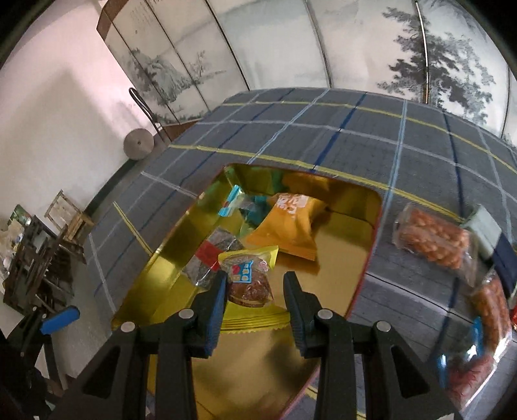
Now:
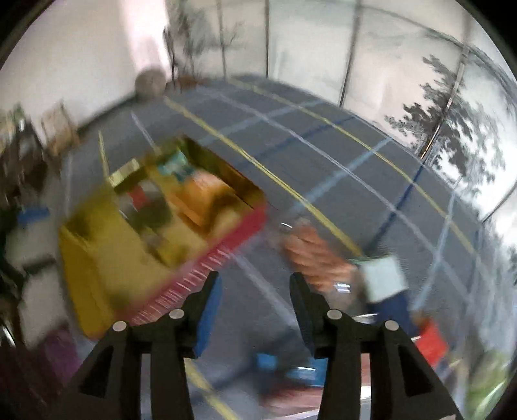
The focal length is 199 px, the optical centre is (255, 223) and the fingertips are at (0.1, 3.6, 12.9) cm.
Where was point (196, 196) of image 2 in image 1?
[289, 225]
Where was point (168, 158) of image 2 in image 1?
[223, 198]
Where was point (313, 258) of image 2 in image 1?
[438, 238]
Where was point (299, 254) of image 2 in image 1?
[426, 242]
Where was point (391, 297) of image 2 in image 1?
[498, 242]
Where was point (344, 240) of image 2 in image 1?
[442, 210]
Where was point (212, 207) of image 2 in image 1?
[311, 232]
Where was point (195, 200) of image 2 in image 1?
[288, 230]
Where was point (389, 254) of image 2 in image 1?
[479, 206]
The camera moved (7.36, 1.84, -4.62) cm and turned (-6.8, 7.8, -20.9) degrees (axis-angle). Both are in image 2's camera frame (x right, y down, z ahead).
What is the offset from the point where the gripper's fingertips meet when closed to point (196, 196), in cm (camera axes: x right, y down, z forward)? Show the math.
Match in image 1: (289, 225)
Lens distortion: small
With the camera's turn undone = (289, 225) rotated by (6.8, -7.8, 20.9) degrees = (264, 209)
Disparity in x = 264 - 196 = 68 px
Pixels from centre = 264 - 255 = 9 px
Depth = (focal length * move right - pixels from centre * move ahead) / disparity = (199 * 7.36 - 9 * (-4.62)) / 68 = (1464.64 - (-41.58)) / 68 = 1506.22 / 68 = 22.2 cm
Right of the camera = (x - centre x) * depth / focal length = (196 - 255) * 22.2 / 199 = -6.6 cm
Down from the camera = (y - centre y) * depth / focal length = (196 - 223) * 22.2 / 199 = -3.0 cm
Offset = (right, down, depth) - fingertips = (-6.6, -3.0, 22.2) - (0.1, 3.6, 12.9) = (-6.7, -6.6, 9.3) cm
Would closing now pinch that exact spot? no
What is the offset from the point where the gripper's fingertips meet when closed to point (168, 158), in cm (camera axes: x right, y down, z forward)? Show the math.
Match in image 1: (223, 198)
Lens distortion: too large to triangulate
Depth: about 25.8 cm
Right of the camera: about -12.6 cm
Down from the camera: about -9.3 cm
Offset = (right, down, depth) - fingertips = (-12.6, -9.3, 25.8) - (0.1, 3.6, 12.9) = (-12.7, -12.9, 12.9) cm
Would closing now pinch that exact spot? no
